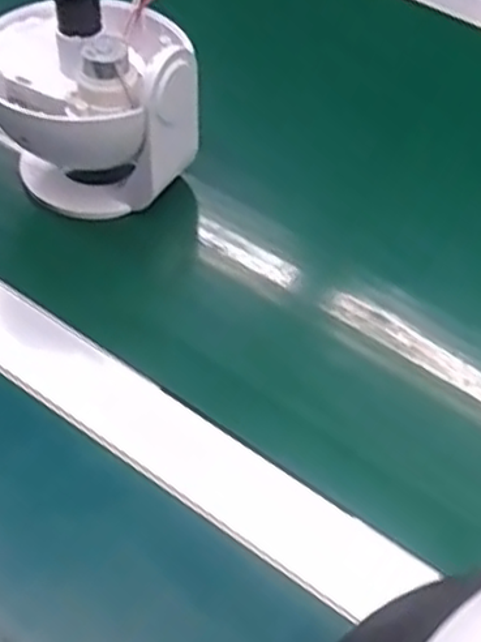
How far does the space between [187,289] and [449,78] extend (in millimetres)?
215

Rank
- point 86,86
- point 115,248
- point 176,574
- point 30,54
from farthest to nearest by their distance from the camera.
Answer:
1. point 115,248
2. point 30,54
3. point 86,86
4. point 176,574

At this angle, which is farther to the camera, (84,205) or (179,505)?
(84,205)

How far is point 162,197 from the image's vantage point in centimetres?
51.7

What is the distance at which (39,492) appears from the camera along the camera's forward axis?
14.78 inches

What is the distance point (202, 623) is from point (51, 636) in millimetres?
62

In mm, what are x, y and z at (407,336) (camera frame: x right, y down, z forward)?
(90, 8, 452)

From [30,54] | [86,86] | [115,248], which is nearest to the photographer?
[86,86]

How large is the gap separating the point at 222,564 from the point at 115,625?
0.052 metres

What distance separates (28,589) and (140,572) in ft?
0.154

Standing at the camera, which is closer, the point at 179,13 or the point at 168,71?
the point at 168,71

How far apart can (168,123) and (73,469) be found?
193mm

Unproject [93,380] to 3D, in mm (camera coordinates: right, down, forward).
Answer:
(-99, 40, 568)

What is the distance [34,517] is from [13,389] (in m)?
0.067

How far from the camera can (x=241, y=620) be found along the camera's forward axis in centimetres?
34.9

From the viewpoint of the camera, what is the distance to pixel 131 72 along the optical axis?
0.438m

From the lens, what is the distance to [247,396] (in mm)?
633

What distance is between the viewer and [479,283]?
0.578 m

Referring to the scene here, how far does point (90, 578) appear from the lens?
35.1cm

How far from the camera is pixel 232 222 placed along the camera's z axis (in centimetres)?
54.3

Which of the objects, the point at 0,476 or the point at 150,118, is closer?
the point at 0,476

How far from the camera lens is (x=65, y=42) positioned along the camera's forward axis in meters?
0.453

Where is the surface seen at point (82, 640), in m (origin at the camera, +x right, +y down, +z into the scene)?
(-0.064, 0.130, 0.336)
